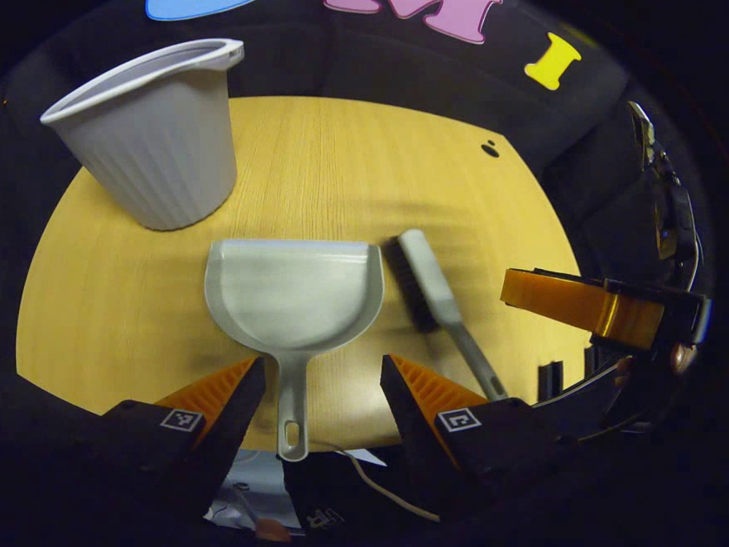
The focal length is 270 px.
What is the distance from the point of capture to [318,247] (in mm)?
237

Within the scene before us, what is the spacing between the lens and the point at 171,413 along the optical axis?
61mm

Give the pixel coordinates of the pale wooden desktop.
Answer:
[319,167]

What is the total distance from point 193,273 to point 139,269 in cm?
6.6

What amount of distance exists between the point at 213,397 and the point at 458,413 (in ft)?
0.313

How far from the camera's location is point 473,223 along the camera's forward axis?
31.3 cm

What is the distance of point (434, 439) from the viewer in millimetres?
71

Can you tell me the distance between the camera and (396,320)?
0.785 ft

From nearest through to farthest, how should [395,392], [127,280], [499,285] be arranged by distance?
[395,392] < [127,280] < [499,285]

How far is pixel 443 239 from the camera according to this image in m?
0.289

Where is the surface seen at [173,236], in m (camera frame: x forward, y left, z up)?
(0.216, 0.193, 0.044)

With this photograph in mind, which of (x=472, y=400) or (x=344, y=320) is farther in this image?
(x=344, y=320)

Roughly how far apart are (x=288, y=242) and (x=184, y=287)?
4.36 inches

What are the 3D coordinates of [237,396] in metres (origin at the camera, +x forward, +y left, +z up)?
(0.093, 0.053, -0.062)

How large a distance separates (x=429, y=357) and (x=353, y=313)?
3.48 inches

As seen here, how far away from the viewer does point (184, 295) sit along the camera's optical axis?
0.198m

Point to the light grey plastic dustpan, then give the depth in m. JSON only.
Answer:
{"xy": [294, 295], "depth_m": 0.221}

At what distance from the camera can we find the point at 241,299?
208mm

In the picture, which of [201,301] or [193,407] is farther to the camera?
[201,301]
